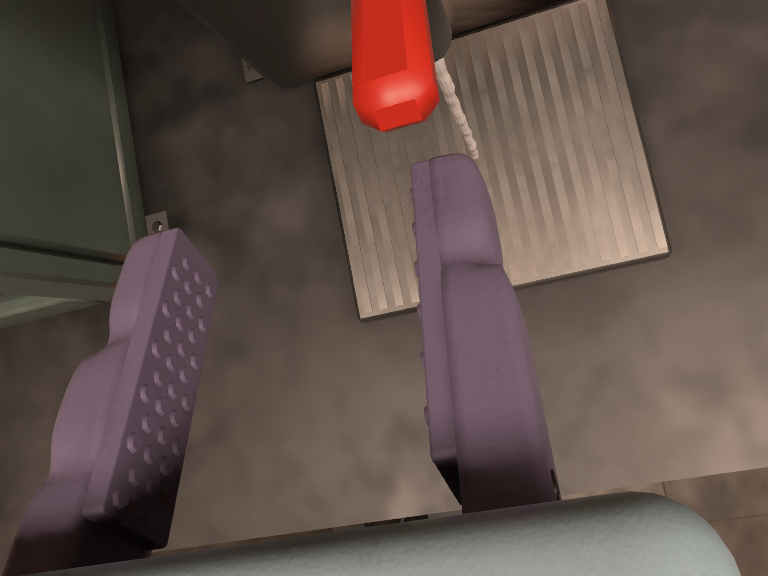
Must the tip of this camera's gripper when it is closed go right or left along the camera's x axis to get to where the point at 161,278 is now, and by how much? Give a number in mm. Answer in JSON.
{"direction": "left", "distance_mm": 45}

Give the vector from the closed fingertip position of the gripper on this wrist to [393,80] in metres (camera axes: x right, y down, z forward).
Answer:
(-0.004, -0.032, 0.033)

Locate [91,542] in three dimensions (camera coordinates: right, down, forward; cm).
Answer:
(-4.0, 3.5, 8.8)

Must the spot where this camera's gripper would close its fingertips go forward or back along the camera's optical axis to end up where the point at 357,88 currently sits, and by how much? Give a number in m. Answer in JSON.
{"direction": "forward", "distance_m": 0.038}

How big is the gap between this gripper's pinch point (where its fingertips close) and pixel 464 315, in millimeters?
37

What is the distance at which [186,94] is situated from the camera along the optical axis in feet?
1.79

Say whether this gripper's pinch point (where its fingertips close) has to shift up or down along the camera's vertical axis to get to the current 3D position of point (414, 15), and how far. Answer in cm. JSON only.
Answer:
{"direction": "up", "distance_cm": 5.3}

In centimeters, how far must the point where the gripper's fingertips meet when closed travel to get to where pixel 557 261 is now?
34.2

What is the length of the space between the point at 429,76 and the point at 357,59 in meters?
0.02

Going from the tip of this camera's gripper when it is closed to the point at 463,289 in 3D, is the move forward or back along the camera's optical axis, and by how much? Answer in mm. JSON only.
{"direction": "back", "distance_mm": 28}

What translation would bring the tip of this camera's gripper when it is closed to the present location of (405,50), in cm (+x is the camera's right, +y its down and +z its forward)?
(-0.1, -4.0, 3.6)

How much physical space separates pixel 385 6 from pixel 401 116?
3.4 cm

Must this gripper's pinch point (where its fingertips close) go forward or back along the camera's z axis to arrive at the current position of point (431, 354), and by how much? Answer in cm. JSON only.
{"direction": "back", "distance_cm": 3.2}

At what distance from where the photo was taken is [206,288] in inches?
4.99

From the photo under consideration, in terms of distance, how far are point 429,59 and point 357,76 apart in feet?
0.06

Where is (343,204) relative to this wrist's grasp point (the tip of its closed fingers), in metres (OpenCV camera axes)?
(-0.036, -0.046, 0.365)

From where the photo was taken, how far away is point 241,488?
1.671ft

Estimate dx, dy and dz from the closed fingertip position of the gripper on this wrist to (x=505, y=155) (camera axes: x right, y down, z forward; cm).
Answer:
(7.9, -7.6, 33.6)

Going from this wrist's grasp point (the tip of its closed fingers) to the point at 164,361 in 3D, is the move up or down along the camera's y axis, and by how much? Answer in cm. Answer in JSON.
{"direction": "down", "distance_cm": 2.9}

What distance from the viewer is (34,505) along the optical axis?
0.296 feet
